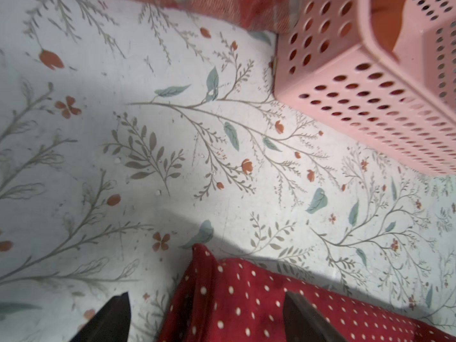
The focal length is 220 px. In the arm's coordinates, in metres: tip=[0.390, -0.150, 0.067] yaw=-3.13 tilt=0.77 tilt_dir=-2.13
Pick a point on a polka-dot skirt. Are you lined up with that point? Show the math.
Polka-dot skirt: pixel (222, 334)
Going straight down, the gripper lands at: (168, 277)
Offset right in the image ≈ 0.017 m
Offset up in the image ≈ -0.020 m
Image right, in the arm's axes = (cos(yaw), sin(yaw)) = (cos(-3.13), sin(-3.13)) = (-1.000, -0.012)
Image up, in the arm's axes = (-sin(yaw), cos(yaw)) = (0.012, -1.000)
Move = offset right · image right + offset up · image up = 0.017 · (-1.000, -0.012) + (-0.020) · (0.012, -1.000) = (-0.017, 0.020) m
Goal = tip + move = (0.390, -0.150) + (-0.017, 0.020) = (0.373, -0.130) m
Distance to move = √((-0.017)² + 0.020²) = 0.026 m
Lined up (within 0.02 m)? 0.026 ≥ 0.02, so no
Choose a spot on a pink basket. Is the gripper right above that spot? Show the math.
Pink basket: pixel (422, 107)
Going straight down, the gripper lands at: (168, 277)
Offset right in the image ≈ 0.181 m
Offset up in the image ≈ 0.117 m
Image right, in the arm's axes = (cos(yaw), sin(yaw)) = (cos(-3.13), sin(-3.13)) = (-1.000, -0.012)
Image up, in the arm's axes = (-sin(yaw), cos(yaw)) = (0.012, -1.000)
Move = offset right · image right + offset up · image up = 0.181 · (-1.000, -0.012) + 0.117 · (0.012, -1.000) = (-0.180, -0.119) m
Goal = tip + move = (0.390, -0.150) + (-0.180, -0.119) = (0.210, -0.269) m
Distance to move = √((-0.180)² + (-0.119)²) = 0.216 m
Lined up (within 0.02 m)? 0.216 ≥ 0.02, so no
